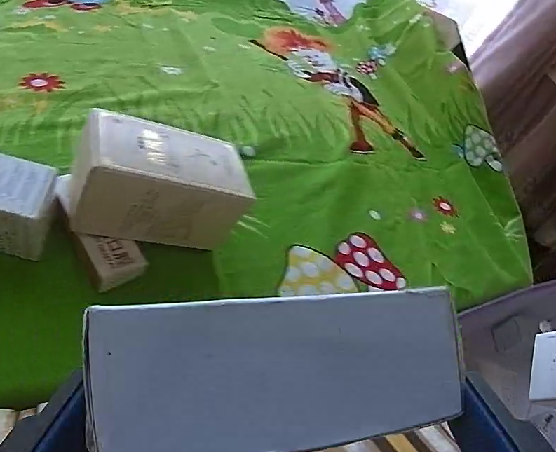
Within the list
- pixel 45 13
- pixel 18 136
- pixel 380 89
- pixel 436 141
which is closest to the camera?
pixel 18 136

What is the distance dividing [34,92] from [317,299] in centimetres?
32.4

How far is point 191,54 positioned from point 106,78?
0.11 m

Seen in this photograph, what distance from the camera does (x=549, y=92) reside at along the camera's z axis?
1037 millimetres

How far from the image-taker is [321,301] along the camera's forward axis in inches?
3.70

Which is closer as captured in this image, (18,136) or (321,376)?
(321,376)

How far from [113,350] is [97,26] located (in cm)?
43.0

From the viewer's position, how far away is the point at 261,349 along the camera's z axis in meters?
0.09

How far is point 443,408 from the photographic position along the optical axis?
92mm

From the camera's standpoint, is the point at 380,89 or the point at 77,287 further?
the point at 380,89

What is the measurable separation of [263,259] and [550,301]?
40.7 cm

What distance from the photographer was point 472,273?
37.4cm

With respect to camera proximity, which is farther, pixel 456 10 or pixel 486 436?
pixel 456 10

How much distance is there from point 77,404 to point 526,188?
1896 mm

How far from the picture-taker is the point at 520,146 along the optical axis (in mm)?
1292

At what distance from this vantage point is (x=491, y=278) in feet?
1.26

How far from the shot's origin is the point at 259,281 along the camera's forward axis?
0.914 feet

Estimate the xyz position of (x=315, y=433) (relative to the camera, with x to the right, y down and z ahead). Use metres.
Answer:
(0.008, 0.044, 0.083)

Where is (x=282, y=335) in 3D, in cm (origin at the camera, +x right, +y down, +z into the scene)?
(0.1, 2.3, 8.9)

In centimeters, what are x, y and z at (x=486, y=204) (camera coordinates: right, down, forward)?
(23.6, -2.6, 45.1)

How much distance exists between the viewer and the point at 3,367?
18.0 centimetres

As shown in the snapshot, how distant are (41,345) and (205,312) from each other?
0.16 metres

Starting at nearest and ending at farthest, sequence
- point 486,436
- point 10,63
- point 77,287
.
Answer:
point 486,436 < point 77,287 < point 10,63
